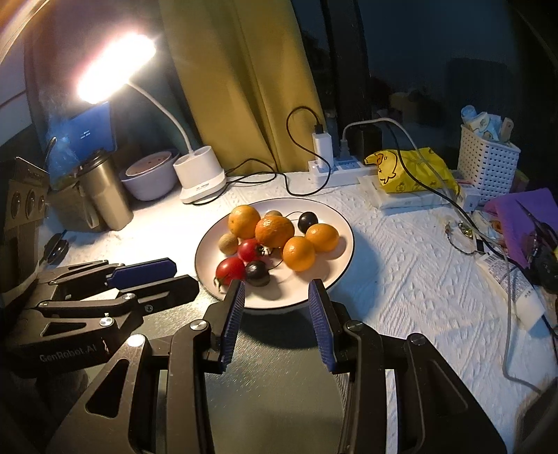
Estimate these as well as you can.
> Does the small orange at (274,231) come in wider than 2 cm? Answer yes or no.
yes
> In the wrist camera's frame, what's the left/right, up/down and forward/back translation from the small orange at (274,231) to the plate at (285,292)?
1.2 cm right, then 6.0 cm down, then 2.4 cm back
